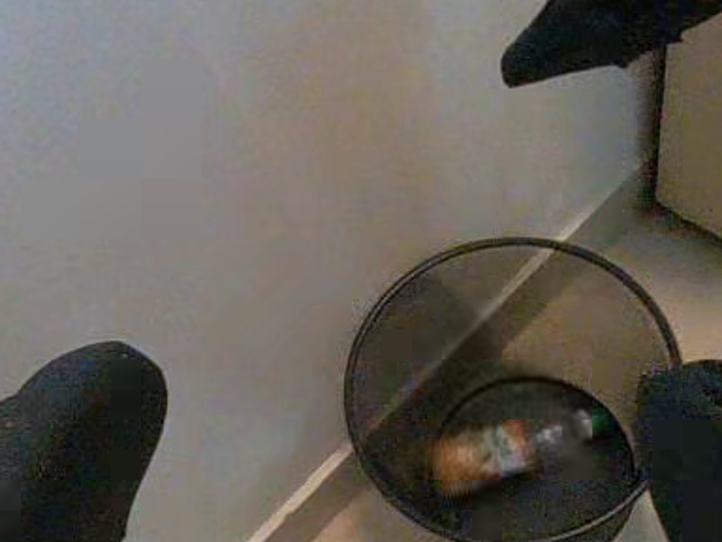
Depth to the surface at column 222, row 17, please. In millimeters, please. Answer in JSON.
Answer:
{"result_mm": 435}
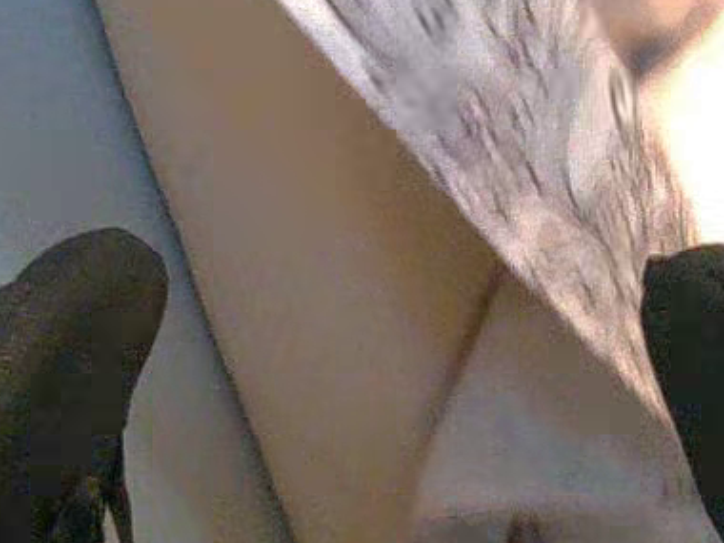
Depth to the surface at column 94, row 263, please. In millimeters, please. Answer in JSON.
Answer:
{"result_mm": 87}
